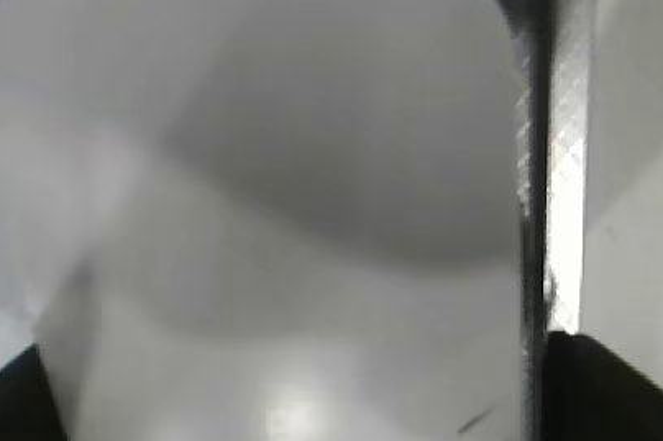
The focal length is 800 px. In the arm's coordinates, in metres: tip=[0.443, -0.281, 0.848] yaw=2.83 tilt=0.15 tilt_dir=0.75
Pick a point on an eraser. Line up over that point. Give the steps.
Eraser: at (281, 317)
Where the gripper would land: (307, 388)
Error right in the image ≈ -0.003 m
Error up in the image ≈ 0.025 m
Image right, in the arm's axes = (cos(yaw), sin(yaw)) = (cos(2.83), sin(2.83)) = (-0.952, 0.307)
Image up, in the arm's axes = (-sin(yaw), cos(yaw)) = (-0.307, -0.952)
Move = error right * image right + error up * image up = -0.003 * (-0.952, 0.307) + 0.025 * (-0.307, -0.952) = (-0.005, -0.025) m
Goal = tip + move = (0.443, -0.281) + (-0.005, -0.025) = (0.438, -0.306) m
Distance to move = sqrt((-0.005)^2 + (-0.025)^2) = 0.025 m
Lined up before moving (within 0.02 m)? 0.025 >= 0.02, so no
